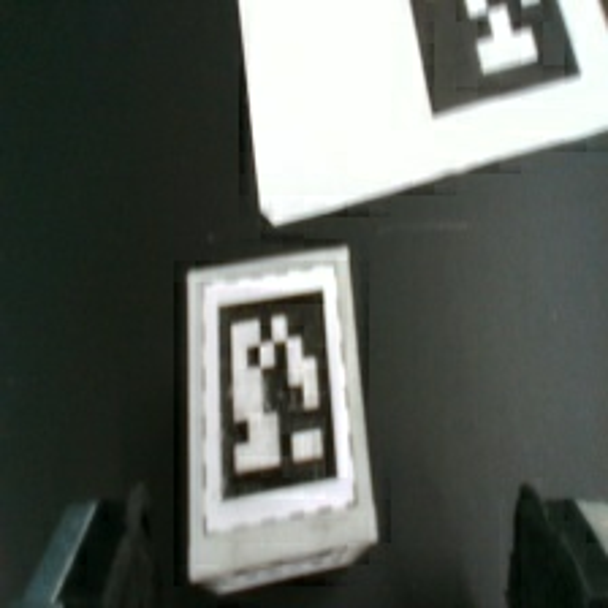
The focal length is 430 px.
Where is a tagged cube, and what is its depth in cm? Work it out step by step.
Location: (280, 487)
Edges: (192, 429), (362, 411)
Span in pixels = sqrt((362 - 192)^2 + (429 - 411)^2) = 171 px
Real span: about 2.9 cm
Distance from the camera = focal length * real span / span in pixels = 430 * 2.9 / 171 = 7.3 cm
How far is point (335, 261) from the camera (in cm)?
8.2
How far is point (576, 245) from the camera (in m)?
0.12
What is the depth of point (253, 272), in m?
0.08
